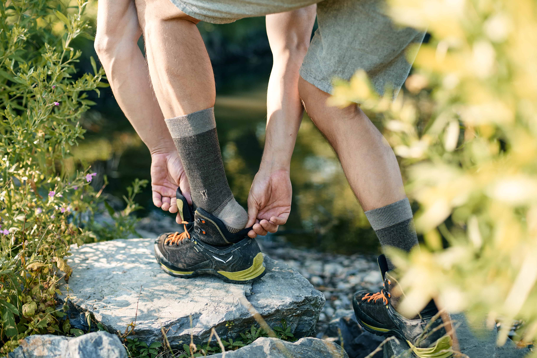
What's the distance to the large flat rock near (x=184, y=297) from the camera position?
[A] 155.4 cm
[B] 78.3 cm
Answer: A
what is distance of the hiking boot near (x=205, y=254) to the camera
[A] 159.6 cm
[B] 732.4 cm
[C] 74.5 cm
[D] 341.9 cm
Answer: A
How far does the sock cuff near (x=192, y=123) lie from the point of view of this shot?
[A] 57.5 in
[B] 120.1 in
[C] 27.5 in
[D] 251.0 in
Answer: A
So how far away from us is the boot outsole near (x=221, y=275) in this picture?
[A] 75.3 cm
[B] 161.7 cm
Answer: B
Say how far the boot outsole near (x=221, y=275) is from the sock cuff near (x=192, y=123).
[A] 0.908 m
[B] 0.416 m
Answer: B
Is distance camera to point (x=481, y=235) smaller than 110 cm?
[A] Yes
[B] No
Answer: A
